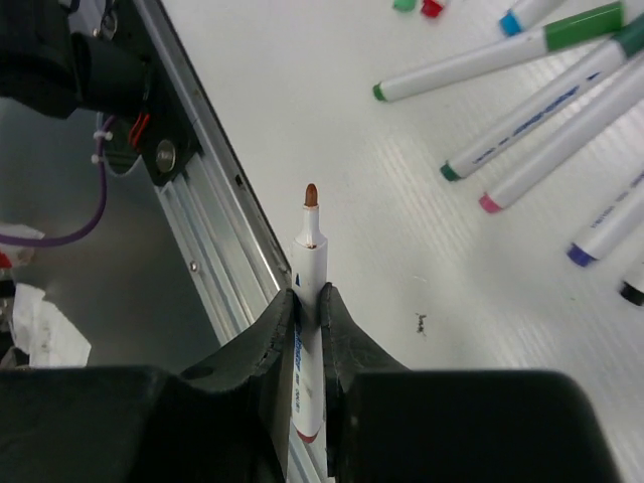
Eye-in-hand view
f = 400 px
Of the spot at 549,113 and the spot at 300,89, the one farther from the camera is the spot at 300,89.
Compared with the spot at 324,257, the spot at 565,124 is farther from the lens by 1.9 in.
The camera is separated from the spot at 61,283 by 21.0 in.
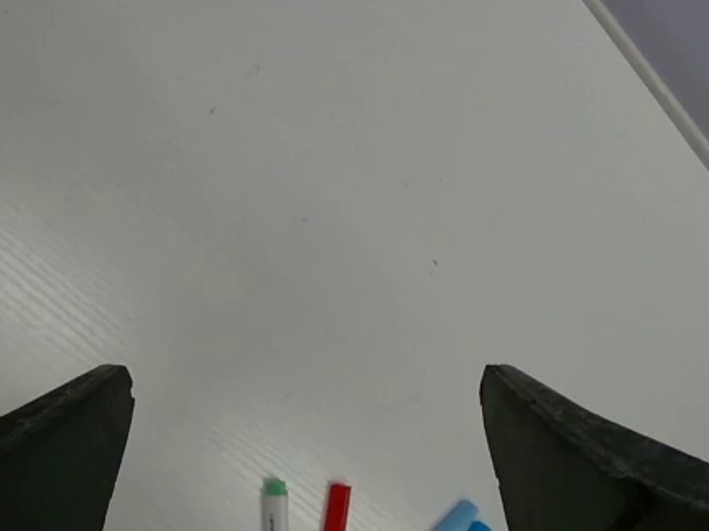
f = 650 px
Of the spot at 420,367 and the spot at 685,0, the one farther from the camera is the spot at 685,0.
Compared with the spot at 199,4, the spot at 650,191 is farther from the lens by 6.5 in.
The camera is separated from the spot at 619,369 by 19.4 in.
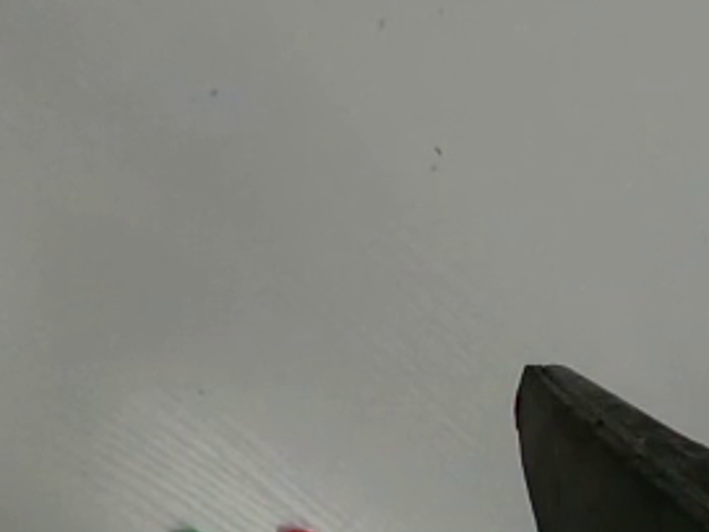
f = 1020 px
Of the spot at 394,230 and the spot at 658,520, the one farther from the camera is the spot at 394,230.
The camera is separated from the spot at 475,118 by 16.3 in.
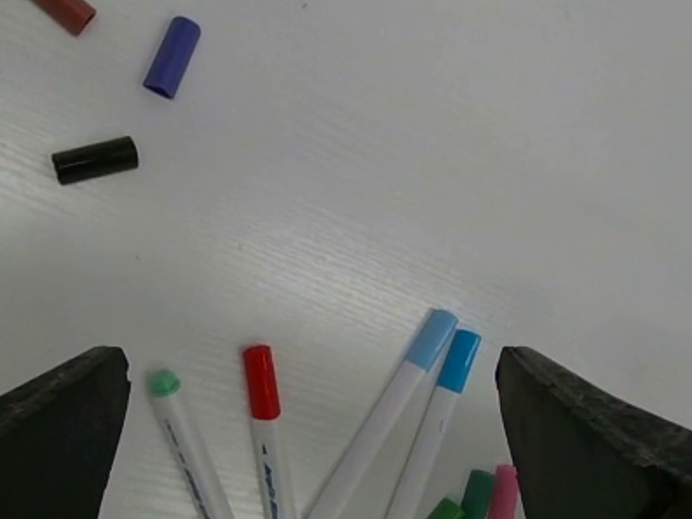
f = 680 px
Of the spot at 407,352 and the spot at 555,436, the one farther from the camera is the spot at 407,352.
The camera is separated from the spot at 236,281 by 11.2 in.
